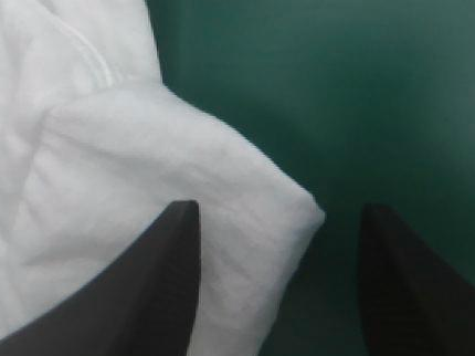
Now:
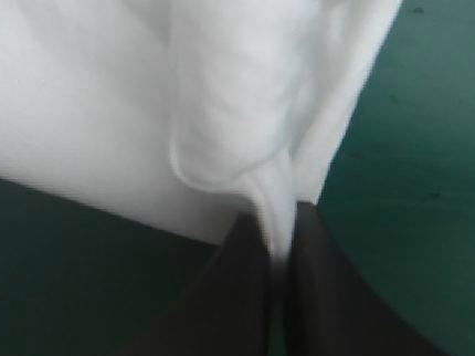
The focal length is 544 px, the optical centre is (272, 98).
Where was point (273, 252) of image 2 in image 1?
on the gripper
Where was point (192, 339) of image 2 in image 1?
on the gripper
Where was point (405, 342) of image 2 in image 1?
on the gripper
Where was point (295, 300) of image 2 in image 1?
on the gripper
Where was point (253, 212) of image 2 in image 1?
on the gripper
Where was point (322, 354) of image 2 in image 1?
on the gripper
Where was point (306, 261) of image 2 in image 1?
on the gripper
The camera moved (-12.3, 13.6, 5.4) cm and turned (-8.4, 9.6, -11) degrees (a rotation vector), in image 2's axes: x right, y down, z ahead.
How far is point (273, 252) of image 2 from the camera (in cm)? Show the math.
Same point in image 1: it moves with the camera, so can't triangulate
Estimated depth ≈ 10.3 cm
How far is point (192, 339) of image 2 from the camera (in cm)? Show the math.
Same point in image 1: it moves with the camera, so can't triangulate
Estimated depth ≈ 6.9 cm
